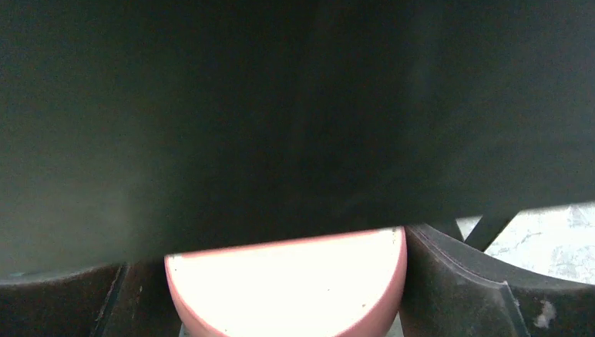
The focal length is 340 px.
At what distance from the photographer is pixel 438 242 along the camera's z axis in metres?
0.096

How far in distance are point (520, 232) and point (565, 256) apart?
0.034 m

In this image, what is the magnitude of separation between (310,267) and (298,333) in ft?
0.056

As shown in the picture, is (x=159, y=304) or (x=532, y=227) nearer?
(x=159, y=304)

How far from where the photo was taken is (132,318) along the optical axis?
87mm

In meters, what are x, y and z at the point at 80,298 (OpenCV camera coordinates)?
(-0.044, 0.026, 0.068)

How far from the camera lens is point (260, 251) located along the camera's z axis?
0.093 meters

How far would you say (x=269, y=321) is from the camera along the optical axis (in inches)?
3.11

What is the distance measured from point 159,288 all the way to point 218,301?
0.031m

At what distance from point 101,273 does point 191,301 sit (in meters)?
0.021

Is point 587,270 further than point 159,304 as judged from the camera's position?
Yes

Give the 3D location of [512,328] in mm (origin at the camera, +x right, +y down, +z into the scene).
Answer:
(36, 27, 54)

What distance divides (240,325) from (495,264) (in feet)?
0.209

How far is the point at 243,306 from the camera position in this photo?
0.082m

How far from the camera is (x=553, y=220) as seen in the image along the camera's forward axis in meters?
0.267

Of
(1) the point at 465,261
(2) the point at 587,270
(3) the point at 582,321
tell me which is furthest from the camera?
(2) the point at 587,270

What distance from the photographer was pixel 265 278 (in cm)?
8.7

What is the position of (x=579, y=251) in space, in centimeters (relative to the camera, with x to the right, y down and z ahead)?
(21.9, 6.4, 25.0)

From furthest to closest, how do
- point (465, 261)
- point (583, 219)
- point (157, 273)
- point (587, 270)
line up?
1. point (583, 219)
2. point (587, 270)
3. point (157, 273)
4. point (465, 261)

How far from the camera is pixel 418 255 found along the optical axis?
0.099m

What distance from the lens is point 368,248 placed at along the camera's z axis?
0.295 feet

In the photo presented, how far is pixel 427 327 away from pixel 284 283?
0.043 meters
